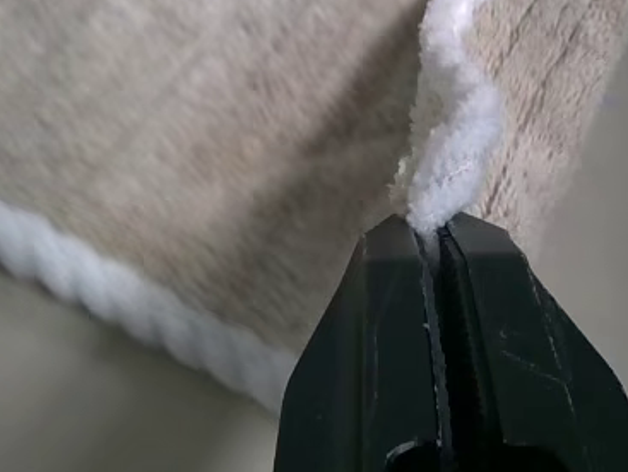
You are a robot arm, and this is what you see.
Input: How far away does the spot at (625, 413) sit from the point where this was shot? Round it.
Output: Roughly 6 centimetres from the viewpoint.
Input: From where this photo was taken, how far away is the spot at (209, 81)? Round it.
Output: 14 centimetres.
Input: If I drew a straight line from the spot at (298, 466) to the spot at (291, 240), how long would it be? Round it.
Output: roughly 7 centimetres
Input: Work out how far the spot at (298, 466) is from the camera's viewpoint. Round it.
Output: Depth: 6 centimetres.
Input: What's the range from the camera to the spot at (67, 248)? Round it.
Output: Approximately 13 centimetres.
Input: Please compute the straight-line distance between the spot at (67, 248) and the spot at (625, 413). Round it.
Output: Estimated: 10 centimetres.
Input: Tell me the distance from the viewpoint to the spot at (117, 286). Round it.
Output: Approximately 13 centimetres.
